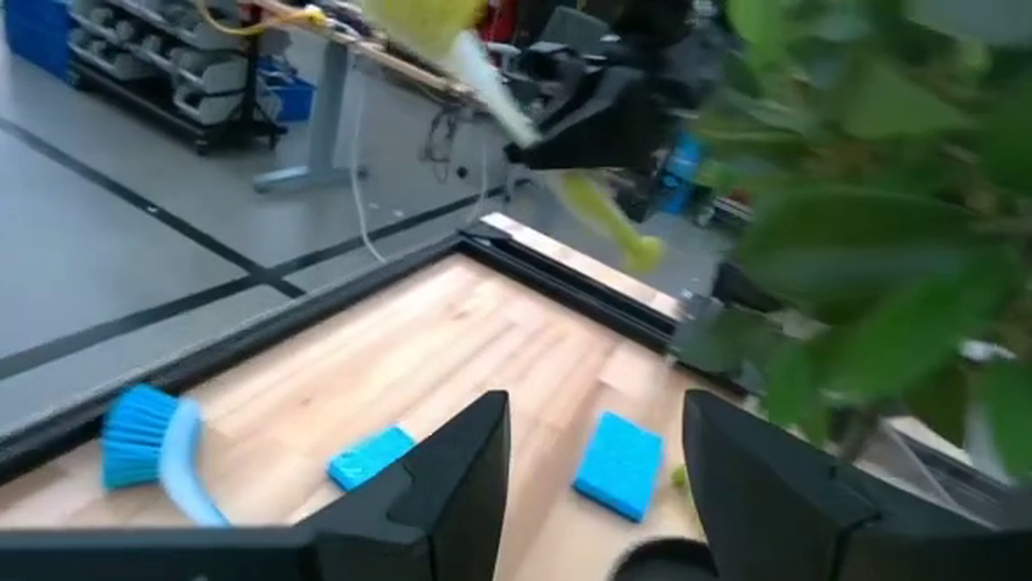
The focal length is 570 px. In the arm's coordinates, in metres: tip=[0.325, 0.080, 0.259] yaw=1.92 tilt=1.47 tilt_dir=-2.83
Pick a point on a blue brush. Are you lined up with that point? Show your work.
Blue brush: at (151, 427)
Spot straight below the gripper: below the picture
Error right in the picture ≈ -0.193 m
Error up in the picture ≈ 0.196 m
Picture right, in the arm's axes = (cos(yaw), sin(yaw)) = (cos(1.92), sin(1.92)) = (-0.342, 0.940)
Picture up, in the arm's axes = (-sin(yaw), cos(yaw)) = (-0.940, -0.342)
Move = error right × picture right + error up × picture up = -0.193 × (-0.342, 0.940) + 0.196 × (-0.940, -0.342) = (-0.118, -0.248) m
New position = tip + move = (0.325, 0.080) + (-0.118, -0.248) = (0.207, -0.168) m
Distance to move = √((-0.118)² + (-0.248)²) = 0.275 m
Lined up (within 0.02 m)? 0.275 ≥ 0.02, so no
